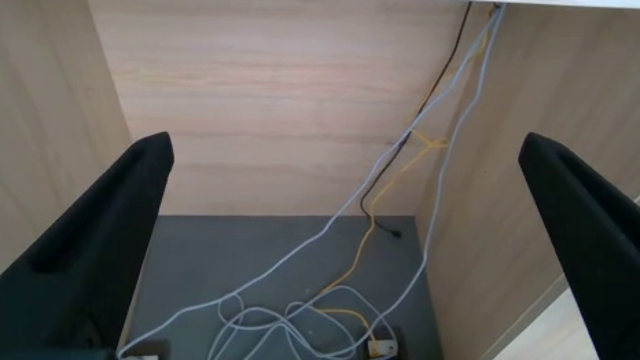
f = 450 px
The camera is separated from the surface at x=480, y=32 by 86.2cm.
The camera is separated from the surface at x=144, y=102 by 98.8cm.
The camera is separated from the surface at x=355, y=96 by 100.7cm.
